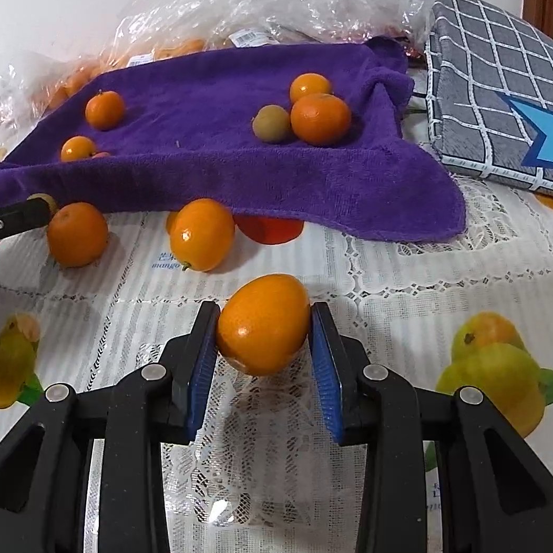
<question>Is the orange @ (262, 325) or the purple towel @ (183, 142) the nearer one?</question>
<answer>the orange</answer>
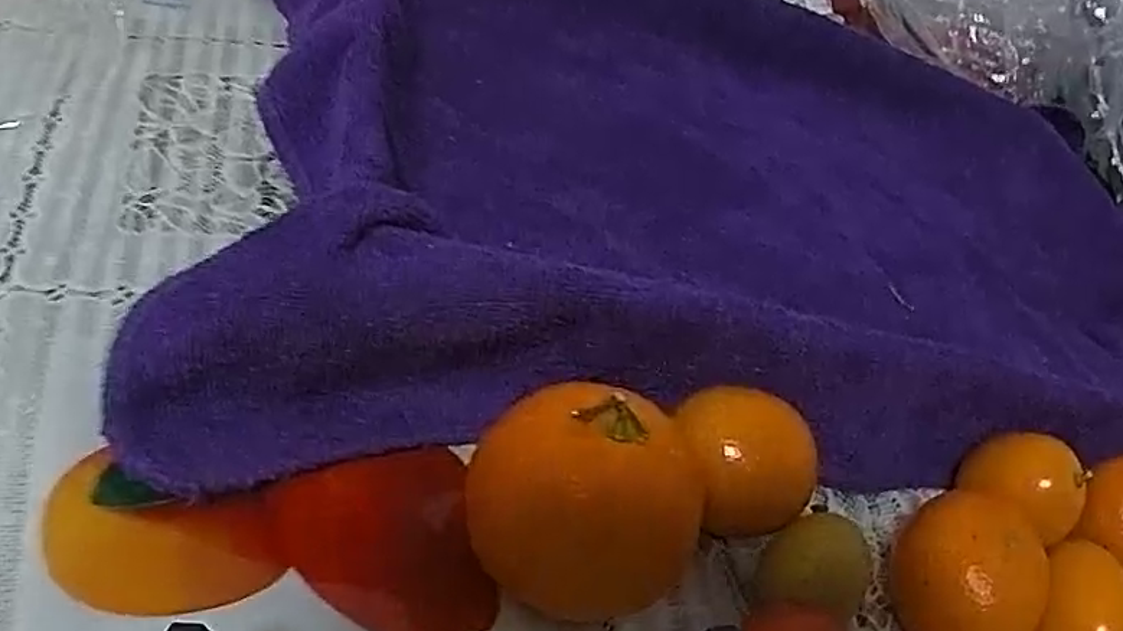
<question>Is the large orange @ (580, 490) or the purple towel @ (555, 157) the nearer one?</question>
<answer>the large orange</answer>
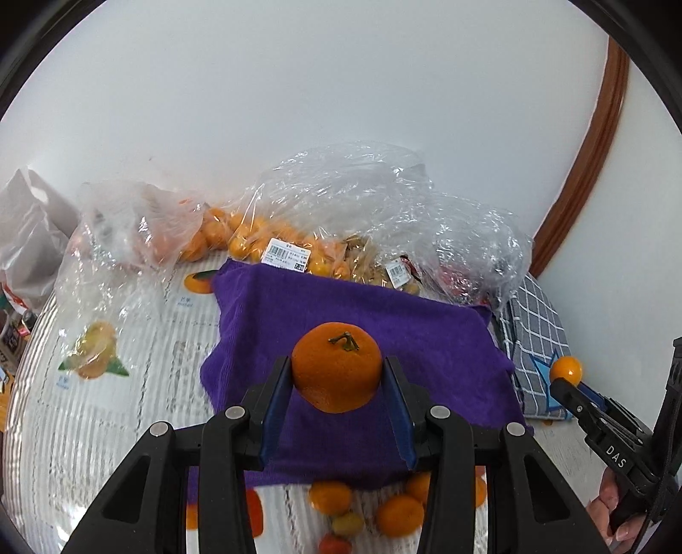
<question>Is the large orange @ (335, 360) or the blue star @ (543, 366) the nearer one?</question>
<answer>the large orange</answer>
